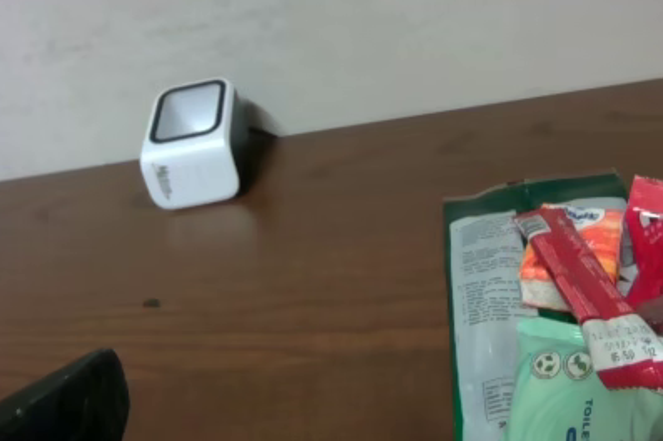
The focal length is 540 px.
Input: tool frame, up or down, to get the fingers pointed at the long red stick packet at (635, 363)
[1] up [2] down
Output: [2] down
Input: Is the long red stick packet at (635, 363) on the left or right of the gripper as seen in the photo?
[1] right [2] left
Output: [1] right
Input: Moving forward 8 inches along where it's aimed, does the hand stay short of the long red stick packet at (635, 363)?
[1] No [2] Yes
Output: [1] No
